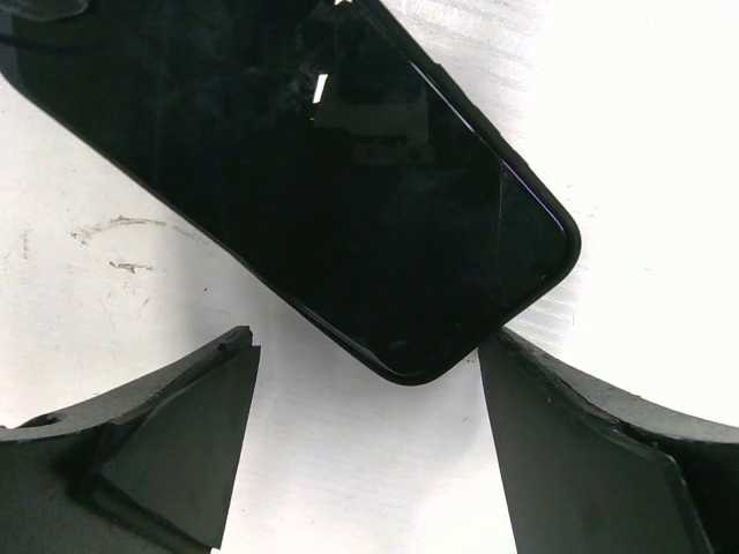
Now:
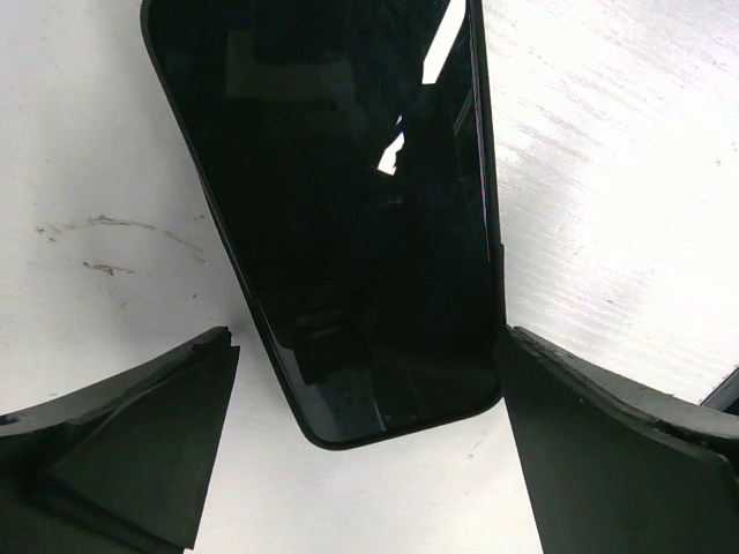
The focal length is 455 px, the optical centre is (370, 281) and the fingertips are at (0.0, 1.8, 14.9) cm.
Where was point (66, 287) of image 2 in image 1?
[98, 288]
